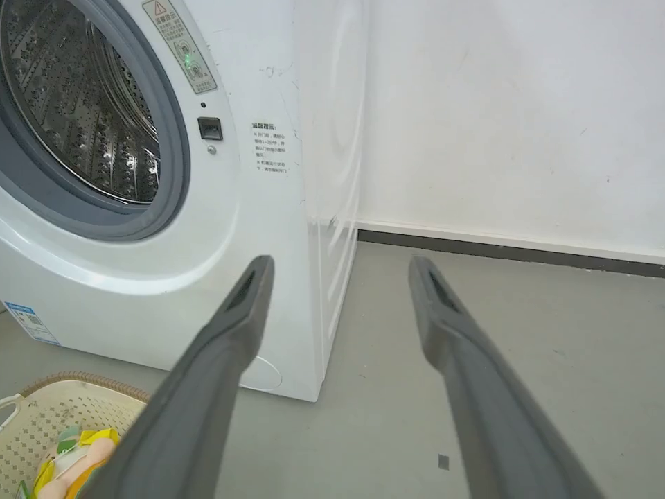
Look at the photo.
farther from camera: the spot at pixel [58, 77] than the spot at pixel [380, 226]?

nope

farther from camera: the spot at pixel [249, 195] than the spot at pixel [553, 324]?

nope

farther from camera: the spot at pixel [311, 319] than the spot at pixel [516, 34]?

nope

